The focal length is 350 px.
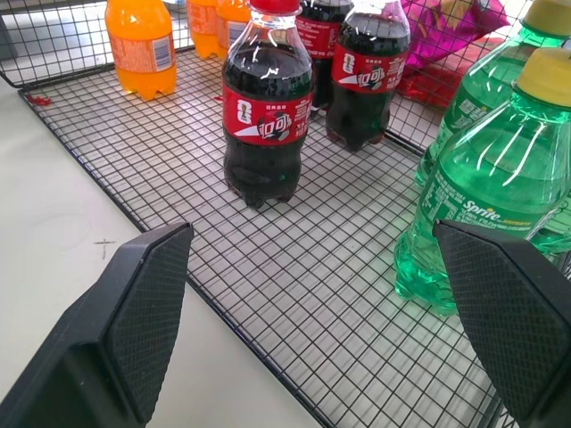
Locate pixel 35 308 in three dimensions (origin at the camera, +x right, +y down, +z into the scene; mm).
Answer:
(-150, 58, 212)

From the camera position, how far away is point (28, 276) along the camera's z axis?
0.226 m

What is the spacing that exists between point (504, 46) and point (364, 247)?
16.8 centimetres

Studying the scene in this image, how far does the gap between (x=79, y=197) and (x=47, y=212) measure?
0.025m

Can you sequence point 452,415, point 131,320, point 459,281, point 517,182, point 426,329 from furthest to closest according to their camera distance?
point 426,329 > point 452,415 > point 517,182 > point 459,281 > point 131,320

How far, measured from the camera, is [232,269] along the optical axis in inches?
9.79

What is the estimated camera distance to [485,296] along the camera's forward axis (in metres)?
0.076

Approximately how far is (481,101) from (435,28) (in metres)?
0.208

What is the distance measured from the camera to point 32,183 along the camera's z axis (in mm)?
282

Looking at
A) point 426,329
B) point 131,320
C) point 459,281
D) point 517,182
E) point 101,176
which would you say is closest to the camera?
point 131,320

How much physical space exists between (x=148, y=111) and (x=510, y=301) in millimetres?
374

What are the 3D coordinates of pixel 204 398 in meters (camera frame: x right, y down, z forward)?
(-0.041, 0.100, 0.189)

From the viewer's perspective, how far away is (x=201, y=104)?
39.0cm

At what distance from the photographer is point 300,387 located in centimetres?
19.9

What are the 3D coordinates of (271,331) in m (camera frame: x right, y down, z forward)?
(-0.006, 0.074, 0.221)

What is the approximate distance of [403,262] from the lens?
9.12 inches

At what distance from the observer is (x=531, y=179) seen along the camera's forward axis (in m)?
0.154

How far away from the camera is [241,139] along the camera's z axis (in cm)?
23.9

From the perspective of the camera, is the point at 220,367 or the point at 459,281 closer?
the point at 459,281

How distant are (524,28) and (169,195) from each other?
0.906 feet

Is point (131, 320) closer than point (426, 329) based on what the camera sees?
Yes

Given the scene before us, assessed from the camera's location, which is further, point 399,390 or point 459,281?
point 399,390
